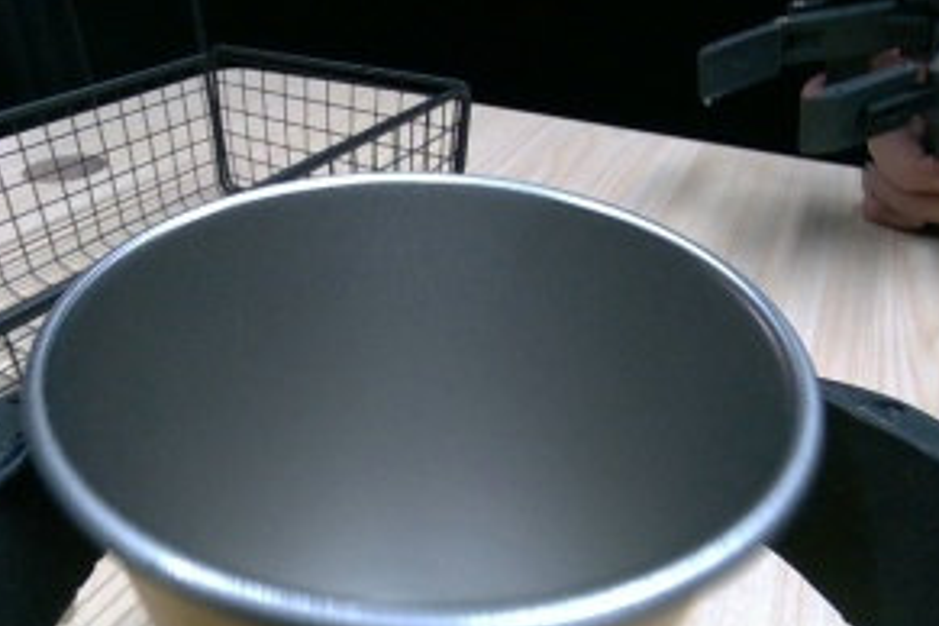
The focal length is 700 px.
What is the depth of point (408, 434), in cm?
12.9
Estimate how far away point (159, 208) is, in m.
0.380
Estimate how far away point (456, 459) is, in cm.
12.9
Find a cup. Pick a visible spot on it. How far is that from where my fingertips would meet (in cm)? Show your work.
Where the fingertips would meet: at (438, 392), depth: about 11.2 cm
Cup: at (424, 404), depth: about 12.7 cm
Forward = object depth - fingertip depth = 12.7 - 11.2 = 1.5 cm
Right of the fingertips: about -0.1 cm
Down from the fingertips: about 0.3 cm
Total distance = sqrt(forward^2 + right^2 + down^2) = sqrt(1.5^2 + (-0.1)^2 + 0.3^2) = 1.5 cm
